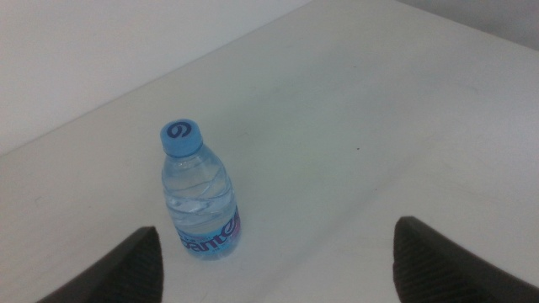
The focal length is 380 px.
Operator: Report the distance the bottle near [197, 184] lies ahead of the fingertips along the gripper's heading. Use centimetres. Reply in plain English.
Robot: Along the tool axis, the bottle near [197, 184] sits beyond the tool tip by 17.6 cm.
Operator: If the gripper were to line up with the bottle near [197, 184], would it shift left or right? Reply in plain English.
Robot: The side of the gripper that the bottle near [197, 184] is on is the left.
